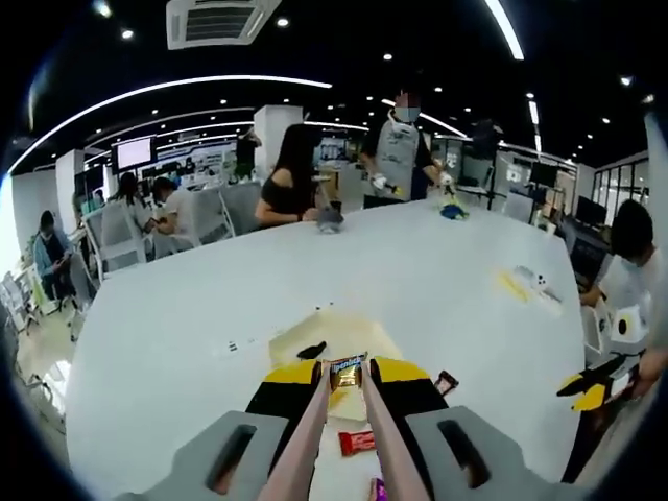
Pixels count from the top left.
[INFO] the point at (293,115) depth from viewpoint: 4.630 m
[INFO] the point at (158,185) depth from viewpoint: 1.298 m
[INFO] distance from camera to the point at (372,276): 0.591 m
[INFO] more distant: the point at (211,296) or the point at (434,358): the point at (211,296)
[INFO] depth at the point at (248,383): 0.284 m
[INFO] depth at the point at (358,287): 0.542 m
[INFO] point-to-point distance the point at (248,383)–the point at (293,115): 5.816 m
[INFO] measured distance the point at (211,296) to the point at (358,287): 0.374 m
